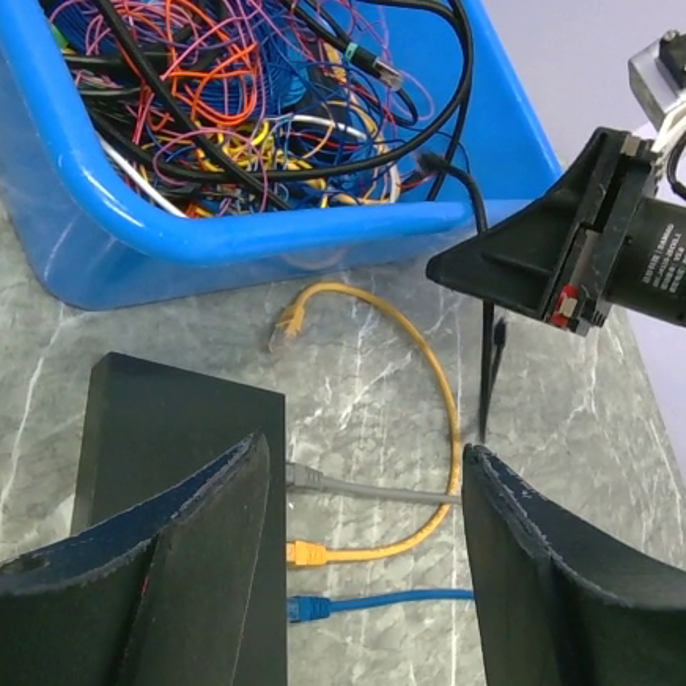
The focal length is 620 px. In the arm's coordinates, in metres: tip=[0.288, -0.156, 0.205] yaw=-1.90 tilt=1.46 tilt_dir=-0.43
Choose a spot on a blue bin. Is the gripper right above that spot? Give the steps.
Blue bin: at (104, 250)
Where the gripper would land: (84, 582)
Offset right in the image ≈ -0.048 m, ignoring height (the point only appears right of the landing spot because of the viewpoint)
Offset up in the image ≈ 0.112 m
Image right, in the arm's axes = (cos(yaw), sin(yaw)) = (cos(-1.90), sin(-1.90)) = (-0.323, -0.946)
Image up, in the arm's axes = (-sin(yaw), cos(yaw)) = (0.946, -0.323)
Move = offset right × image right + offset up × image up = -0.048 × (-0.323, -0.946) + 0.112 × (0.946, -0.323) = (0.121, 0.009) m
Goal = tip + move = (0.288, -0.156) + (0.121, 0.009) = (0.409, -0.147) m
Length of the move = √(0.121² + 0.009²) = 0.121 m
Lined up (within 0.02 m)? 0.121 ≥ 0.02, so no
